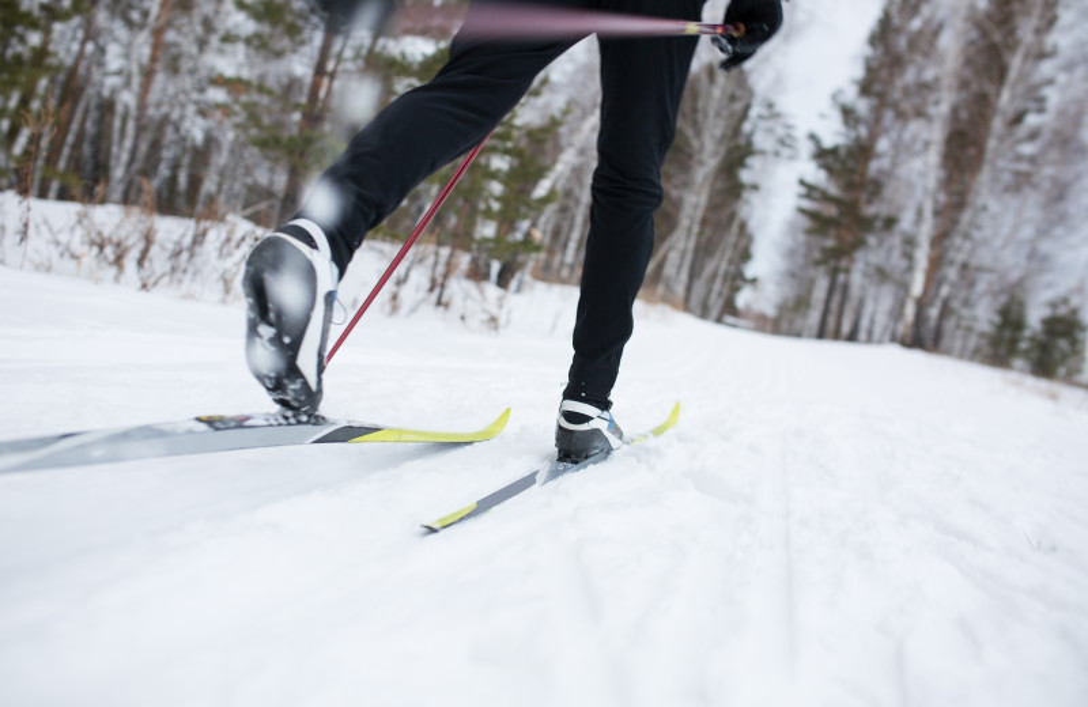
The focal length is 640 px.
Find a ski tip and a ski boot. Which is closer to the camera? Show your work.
Ski tip: at (437, 435), depth: about 128.1 cm
Ski boot: at (290, 313), depth: about 92.0 cm
Compare the depths: 92.0 < 128.1
Closer to the camera: ski boot
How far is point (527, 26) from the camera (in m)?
1.134
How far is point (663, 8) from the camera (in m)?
1.227
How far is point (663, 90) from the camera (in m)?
1.243
